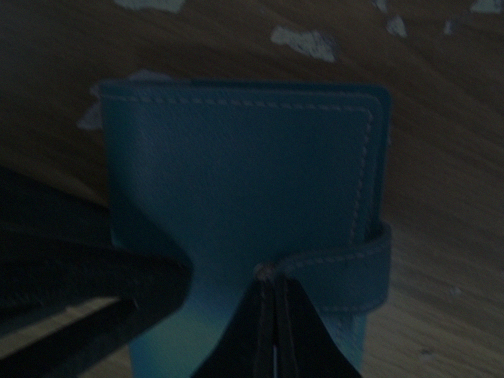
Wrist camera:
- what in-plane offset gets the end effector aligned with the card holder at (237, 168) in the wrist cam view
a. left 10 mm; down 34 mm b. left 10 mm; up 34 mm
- b
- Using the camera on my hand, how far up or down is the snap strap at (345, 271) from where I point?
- up 6 mm
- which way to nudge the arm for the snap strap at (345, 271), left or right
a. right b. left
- a
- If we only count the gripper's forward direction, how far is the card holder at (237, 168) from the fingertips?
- 11 mm
